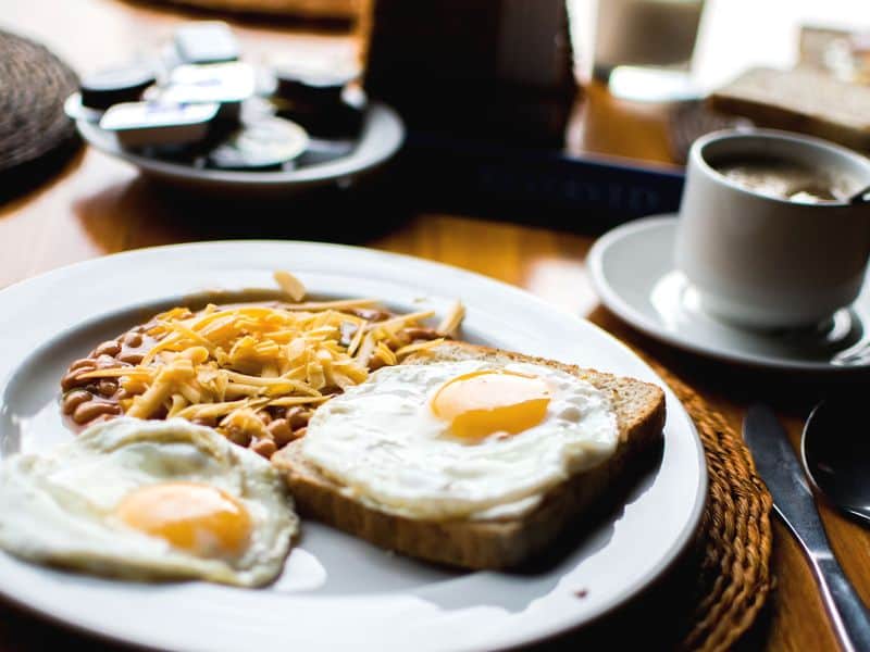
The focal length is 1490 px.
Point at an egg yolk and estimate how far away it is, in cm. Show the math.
Position in the image: (189, 517)
Edge pixels: (121, 501), (250, 531)
Size in pixels = √((250 − 121)² + (531 − 501)²) = 132 px
Real size ≈ 4.0 cm
Distance from the camera = focal length × real size / size in pixels = 1490 × 4.0 / 132 = 45.2 cm
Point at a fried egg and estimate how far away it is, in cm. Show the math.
Position in the image: (460, 436)
Edge pixels: (301, 449), (614, 423)
Size in pixels = √((614 − 301)² + (449 − 423)²) = 314 px
Real size ≈ 10.5 cm
Distance from the camera = focal length × real size / size in pixels = 1490 × 10.5 / 314 = 49.8 cm
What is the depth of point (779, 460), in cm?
55.8
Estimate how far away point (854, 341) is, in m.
0.644
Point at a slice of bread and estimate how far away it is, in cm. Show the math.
Position in the image: (491, 531)
Edge pixels: (305, 515), (660, 434)
Size in pixels = √((660 − 305)² + (515 − 434)²) = 364 px
Real size ≈ 11.6 cm
Distance from the camera = focal length × real size / size in pixels = 1490 × 11.6 / 364 = 47.5 cm
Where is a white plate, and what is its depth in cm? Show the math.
Position in the image: (288, 180)
Edge pixels: (92, 145), (396, 151)
Size in pixels = √((396 − 92)² + (151 − 145)²) = 304 px
Real size ≈ 14.0 cm
Distance from the camera = focal length × real size / size in pixels = 1490 × 14.0 / 304 = 68.6 cm
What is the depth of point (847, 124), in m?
0.782
